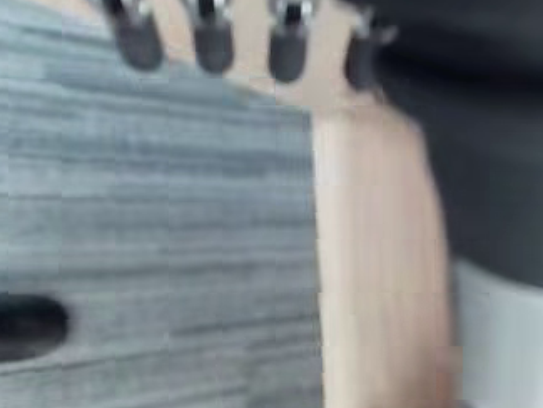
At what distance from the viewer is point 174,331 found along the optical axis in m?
0.602

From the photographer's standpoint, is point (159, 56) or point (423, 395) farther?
point (423, 395)

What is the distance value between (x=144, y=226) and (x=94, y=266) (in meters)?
0.069

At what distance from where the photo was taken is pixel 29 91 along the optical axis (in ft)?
1.805

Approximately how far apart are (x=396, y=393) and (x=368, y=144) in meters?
0.330

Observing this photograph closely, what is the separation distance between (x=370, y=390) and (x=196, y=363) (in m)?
0.222

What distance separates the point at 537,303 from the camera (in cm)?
6.4

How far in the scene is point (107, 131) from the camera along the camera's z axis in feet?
1.922

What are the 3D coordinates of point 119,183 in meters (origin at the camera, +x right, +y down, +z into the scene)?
(-0.174, -0.027, 0.587)

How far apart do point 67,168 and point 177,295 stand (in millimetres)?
190

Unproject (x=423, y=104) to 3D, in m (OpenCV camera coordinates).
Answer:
(0.018, -0.012, 0.058)

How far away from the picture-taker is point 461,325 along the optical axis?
8.1cm

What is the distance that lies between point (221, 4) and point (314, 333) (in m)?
0.606

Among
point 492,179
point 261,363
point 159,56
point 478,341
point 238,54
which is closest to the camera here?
point 492,179

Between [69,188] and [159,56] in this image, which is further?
[69,188]

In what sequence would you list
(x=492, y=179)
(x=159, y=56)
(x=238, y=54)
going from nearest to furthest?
(x=492, y=179) → (x=159, y=56) → (x=238, y=54)

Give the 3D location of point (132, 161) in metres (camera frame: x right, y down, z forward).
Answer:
(-0.162, -0.052, 0.597)

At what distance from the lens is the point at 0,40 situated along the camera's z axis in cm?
54.2

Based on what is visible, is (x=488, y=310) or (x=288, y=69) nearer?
(x=488, y=310)

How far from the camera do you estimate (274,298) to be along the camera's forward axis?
2.205 ft

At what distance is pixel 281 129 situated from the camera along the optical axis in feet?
2.313

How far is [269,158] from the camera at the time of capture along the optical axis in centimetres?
69.1

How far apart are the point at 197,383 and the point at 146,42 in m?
0.526
